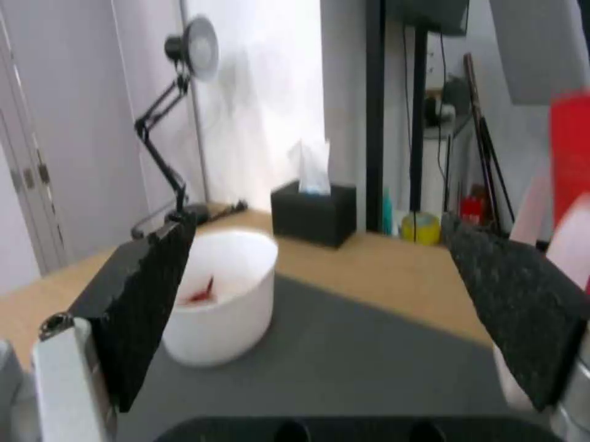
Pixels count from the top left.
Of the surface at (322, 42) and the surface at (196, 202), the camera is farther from the surface at (196, 202).
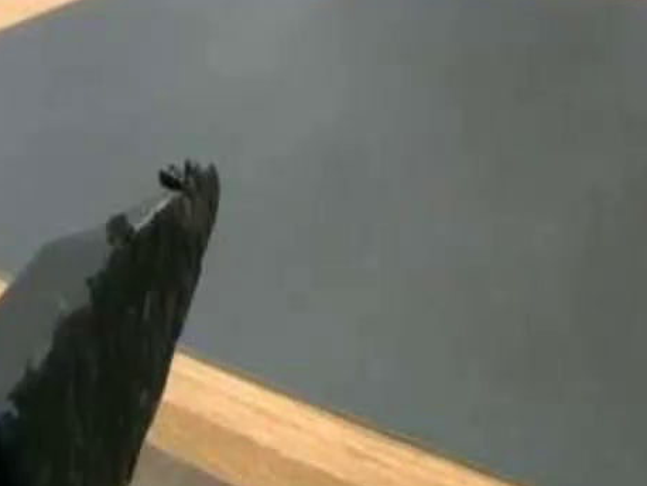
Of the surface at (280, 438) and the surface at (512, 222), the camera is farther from the surface at (512, 222).
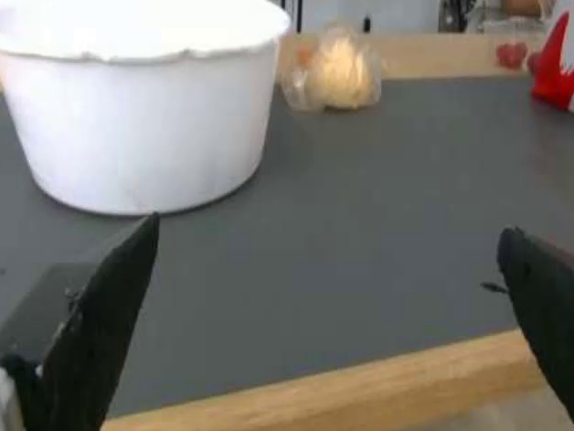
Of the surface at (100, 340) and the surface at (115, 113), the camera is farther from the surface at (115, 113).
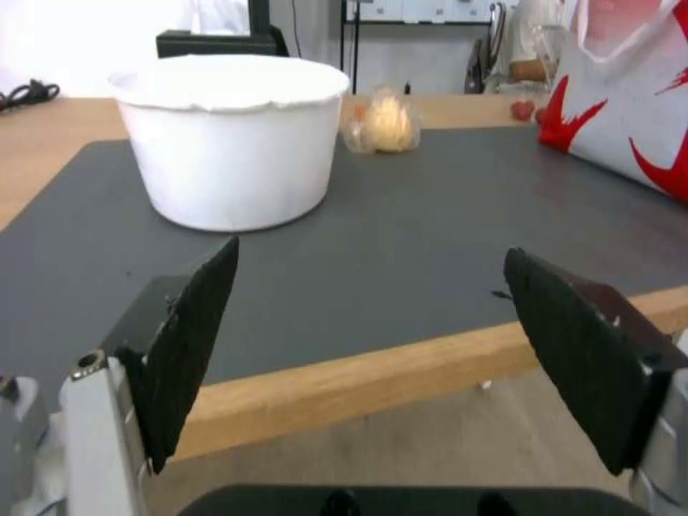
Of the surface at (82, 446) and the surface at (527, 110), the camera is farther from the surface at (527, 110).
